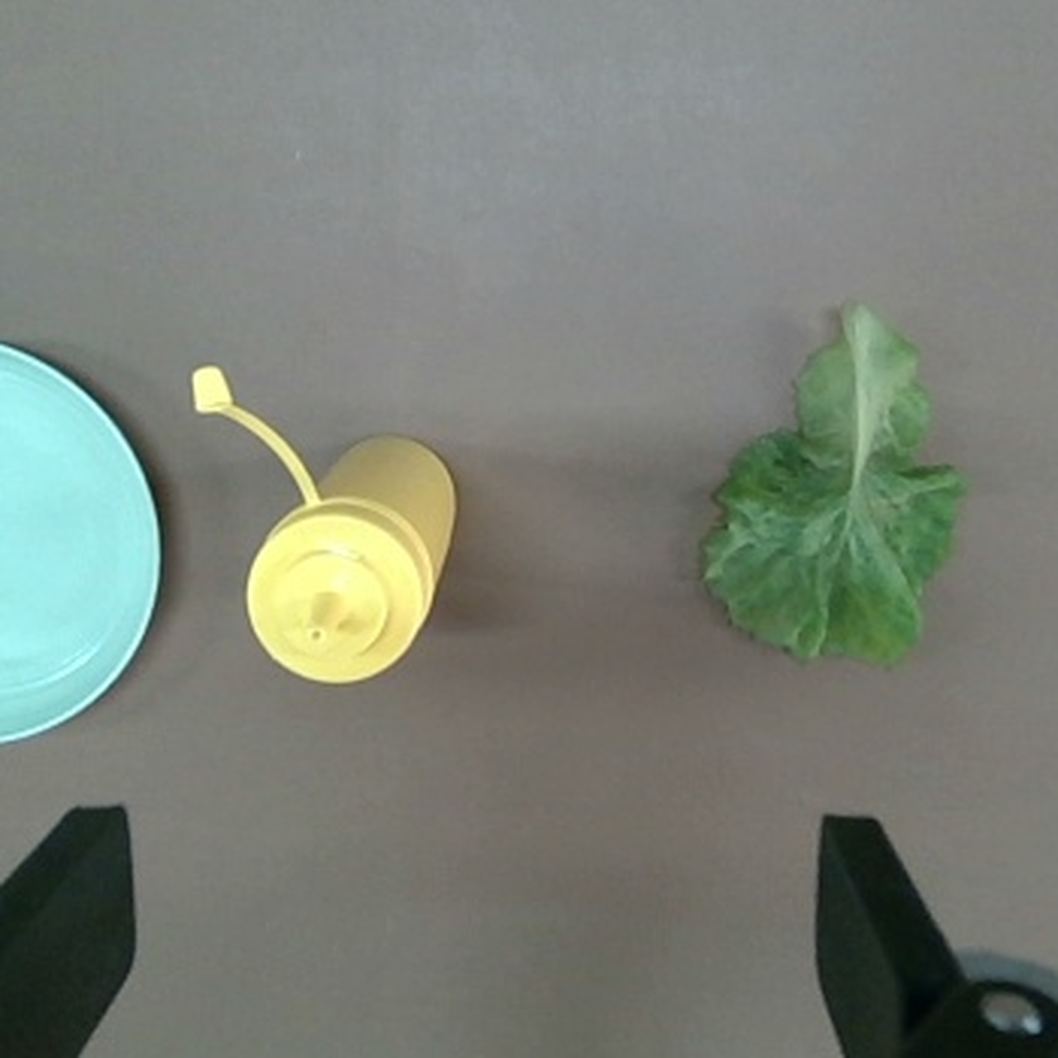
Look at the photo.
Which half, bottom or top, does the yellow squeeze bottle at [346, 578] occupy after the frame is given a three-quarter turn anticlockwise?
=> Top
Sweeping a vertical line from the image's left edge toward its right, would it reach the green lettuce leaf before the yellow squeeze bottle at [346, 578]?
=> No
